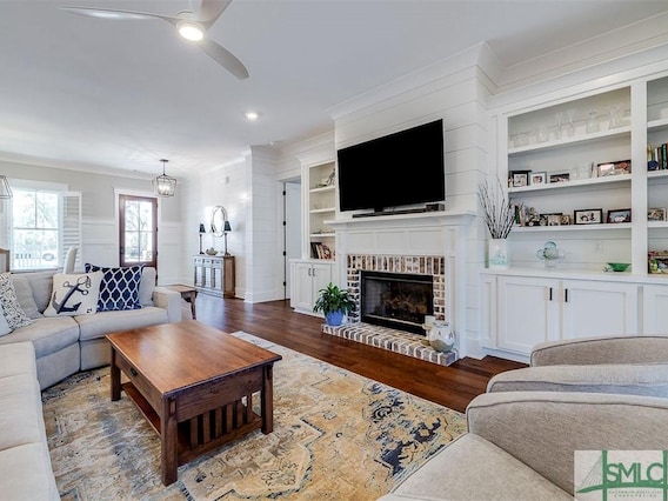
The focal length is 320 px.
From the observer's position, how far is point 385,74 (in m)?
3.42

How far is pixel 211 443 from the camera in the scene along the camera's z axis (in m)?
1.65

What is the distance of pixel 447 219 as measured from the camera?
317 centimetres

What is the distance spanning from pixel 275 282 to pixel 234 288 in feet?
3.09

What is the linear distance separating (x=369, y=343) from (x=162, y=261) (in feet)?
21.1

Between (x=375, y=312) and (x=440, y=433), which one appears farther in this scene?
(x=375, y=312)

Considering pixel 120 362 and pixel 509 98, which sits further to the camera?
pixel 509 98

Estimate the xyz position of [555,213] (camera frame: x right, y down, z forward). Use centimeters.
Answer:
(215, -36, 322)

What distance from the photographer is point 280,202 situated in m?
6.31

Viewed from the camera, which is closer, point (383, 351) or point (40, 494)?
point (40, 494)

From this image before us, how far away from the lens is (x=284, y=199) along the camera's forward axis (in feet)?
20.8

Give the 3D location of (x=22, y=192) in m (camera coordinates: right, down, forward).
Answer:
(-6.07, -1.13, 5.86)

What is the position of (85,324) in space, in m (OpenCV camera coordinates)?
(-2.10, 0.62, 2.56)

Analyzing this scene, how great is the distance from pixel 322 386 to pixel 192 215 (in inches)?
263

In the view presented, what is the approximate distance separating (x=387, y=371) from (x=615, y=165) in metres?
2.66

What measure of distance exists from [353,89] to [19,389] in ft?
12.6

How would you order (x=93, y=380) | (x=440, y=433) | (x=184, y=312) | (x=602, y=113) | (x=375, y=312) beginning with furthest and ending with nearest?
1. (x=184, y=312)
2. (x=375, y=312)
3. (x=602, y=113)
4. (x=93, y=380)
5. (x=440, y=433)

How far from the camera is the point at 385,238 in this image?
3.76 m

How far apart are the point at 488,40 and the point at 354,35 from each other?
3.97ft

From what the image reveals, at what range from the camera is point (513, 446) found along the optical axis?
101 centimetres

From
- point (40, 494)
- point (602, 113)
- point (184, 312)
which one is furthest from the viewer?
point (184, 312)

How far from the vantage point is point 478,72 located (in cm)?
311

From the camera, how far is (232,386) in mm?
1679
